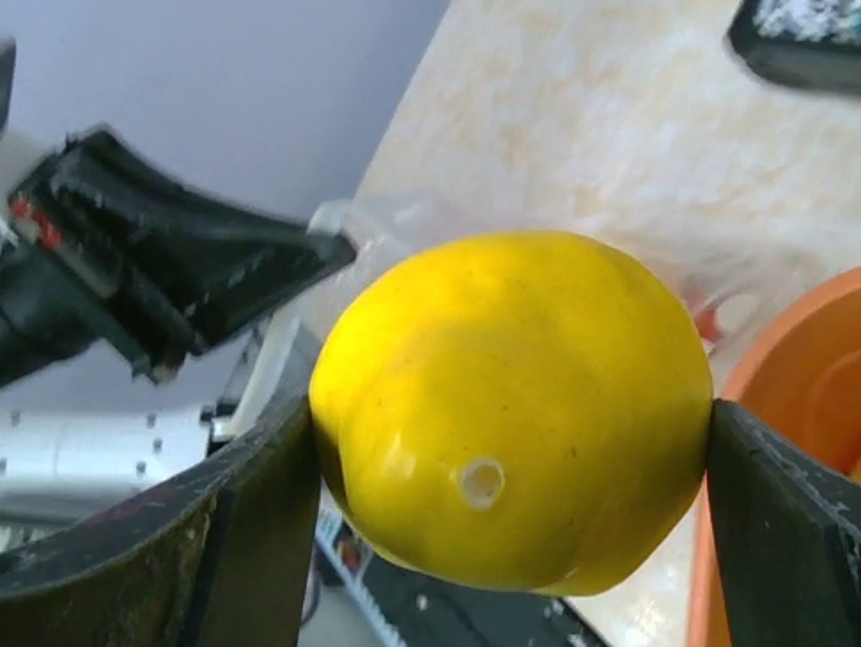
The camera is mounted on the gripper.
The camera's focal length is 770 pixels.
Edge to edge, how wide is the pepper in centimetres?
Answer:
6.9 cm
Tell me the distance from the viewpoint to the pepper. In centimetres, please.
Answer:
11.3 cm
